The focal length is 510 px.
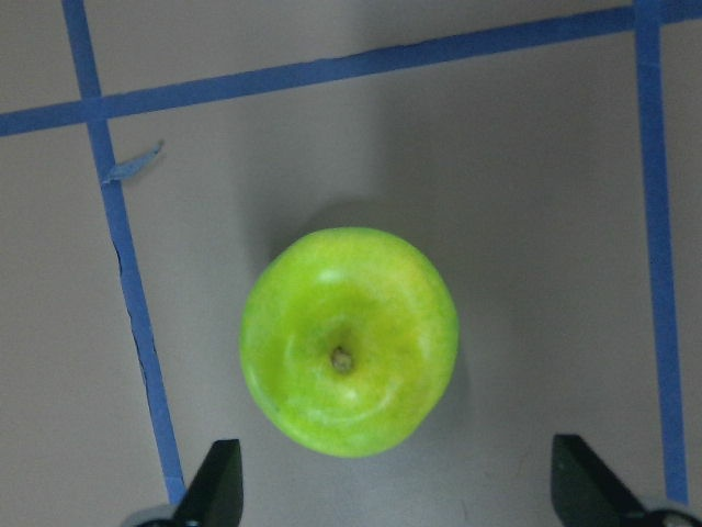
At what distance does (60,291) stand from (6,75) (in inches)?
3.86

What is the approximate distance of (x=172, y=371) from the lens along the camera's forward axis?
245mm

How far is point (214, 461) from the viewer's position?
0.133 metres

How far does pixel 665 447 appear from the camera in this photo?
242mm

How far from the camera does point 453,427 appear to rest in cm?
24.6

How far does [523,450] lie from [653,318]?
0.281 feet

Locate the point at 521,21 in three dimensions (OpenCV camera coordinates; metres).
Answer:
(0.066, -0.098, 0.208)

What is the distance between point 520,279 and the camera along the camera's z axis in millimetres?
230

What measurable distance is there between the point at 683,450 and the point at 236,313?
22.1 cm

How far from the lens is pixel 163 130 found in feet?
0.732

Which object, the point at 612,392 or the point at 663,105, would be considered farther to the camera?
the point at 612,392

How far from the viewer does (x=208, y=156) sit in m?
0.225

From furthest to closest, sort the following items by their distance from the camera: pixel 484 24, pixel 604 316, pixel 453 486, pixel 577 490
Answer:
pixel 453 486, pixel 604 316, pixel 484 24, pixel 577 490

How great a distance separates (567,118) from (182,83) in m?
0.164

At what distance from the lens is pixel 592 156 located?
218 mm

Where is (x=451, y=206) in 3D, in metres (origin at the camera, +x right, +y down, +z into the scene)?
(0.040, -0.025, 0.226)

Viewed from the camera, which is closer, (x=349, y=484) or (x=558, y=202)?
(x=558, y=202)
